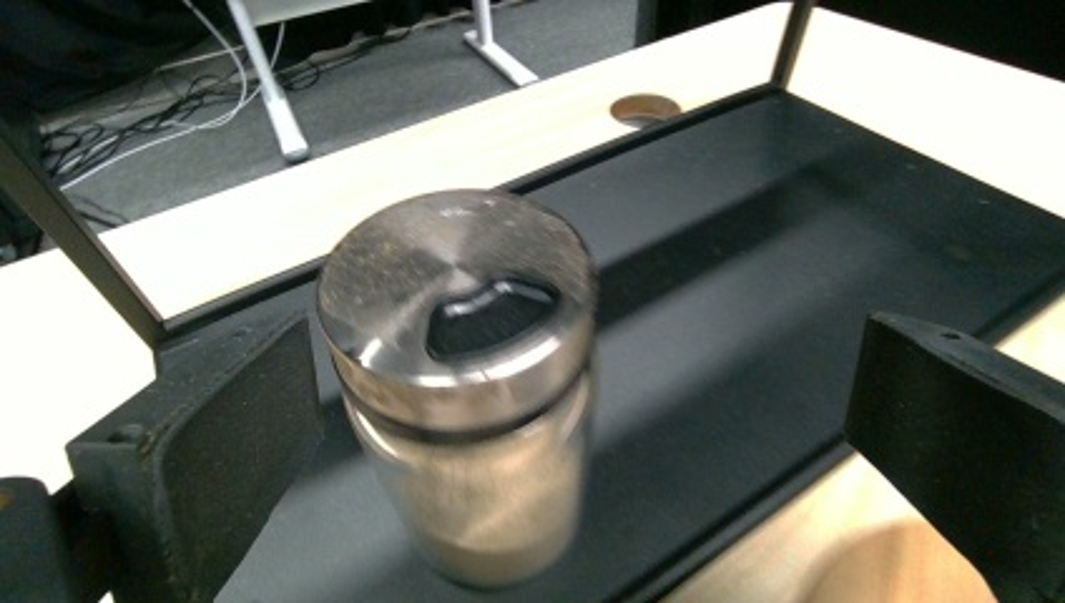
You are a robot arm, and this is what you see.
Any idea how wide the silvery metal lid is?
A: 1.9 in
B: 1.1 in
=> A: 1.9 in
